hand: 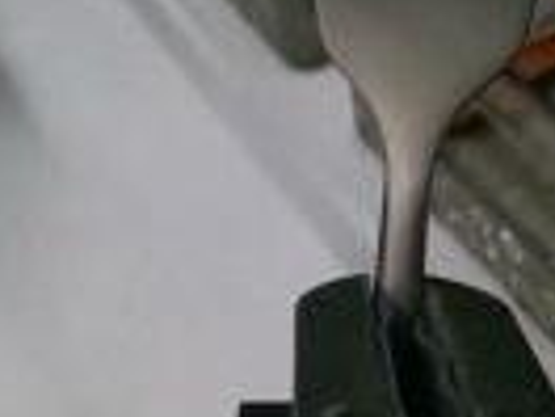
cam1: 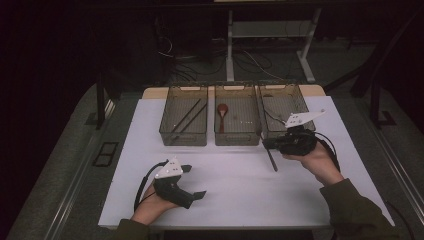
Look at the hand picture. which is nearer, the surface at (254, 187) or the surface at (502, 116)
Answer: surface at (502, 116)
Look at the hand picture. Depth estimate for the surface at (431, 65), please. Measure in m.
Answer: 0.084
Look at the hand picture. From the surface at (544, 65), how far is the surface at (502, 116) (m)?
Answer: 0.093
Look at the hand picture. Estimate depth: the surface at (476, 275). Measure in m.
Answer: 0.247
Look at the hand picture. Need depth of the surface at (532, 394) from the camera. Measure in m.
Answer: 0.075
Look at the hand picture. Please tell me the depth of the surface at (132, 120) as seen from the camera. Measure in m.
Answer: 0.313
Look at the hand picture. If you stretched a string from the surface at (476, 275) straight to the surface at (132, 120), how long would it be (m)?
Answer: 0.131
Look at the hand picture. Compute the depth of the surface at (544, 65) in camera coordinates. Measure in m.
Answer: 0.283
